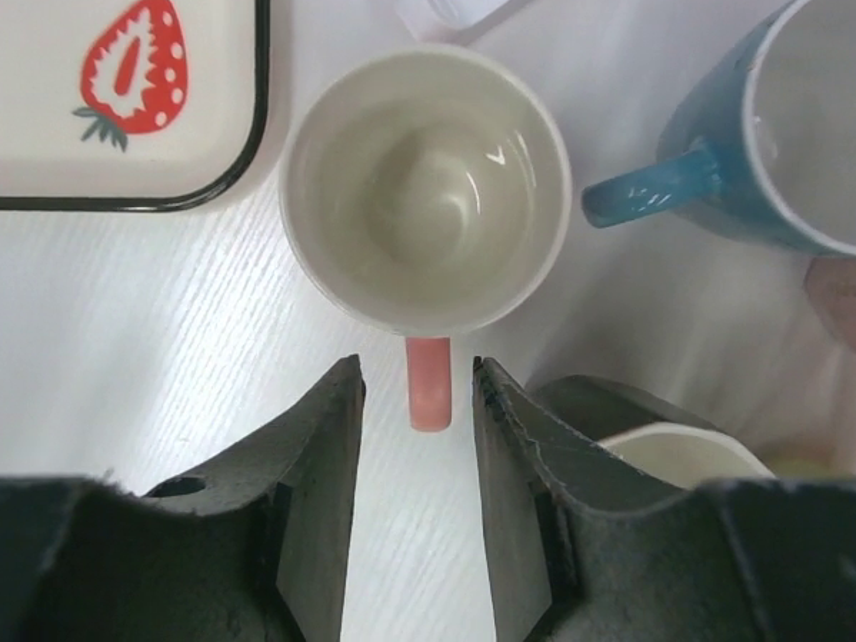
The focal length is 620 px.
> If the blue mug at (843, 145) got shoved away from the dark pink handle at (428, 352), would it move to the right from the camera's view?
Yes
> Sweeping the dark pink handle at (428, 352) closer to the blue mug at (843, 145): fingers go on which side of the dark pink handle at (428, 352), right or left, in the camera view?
Left
